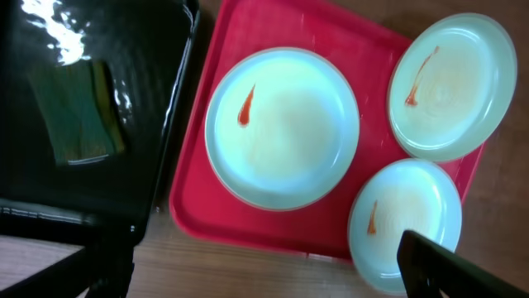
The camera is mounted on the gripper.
Could you check if the black tray at (133, 33) is to the left or right of the plate at (282, 141) in this image?
Answer: left
If the robot picked up the red tray at (259, 24), would it need to carry it left or right to reach the black tray at (133, 33)?
Answer: left
Would the fingertips end up short of the black tray at (133, 33) if the gripper moved forward exactly 4 in? (Y/N)
Answer: Y.
In the image, which vertical direction moves the gripper away from the red tray at (259, 24)?
Answer: down
After a forward step of 4.4 in, would the gripper's fingertips sit short of the red tray at (259, 24)? (Y/N)
Answer: Y.
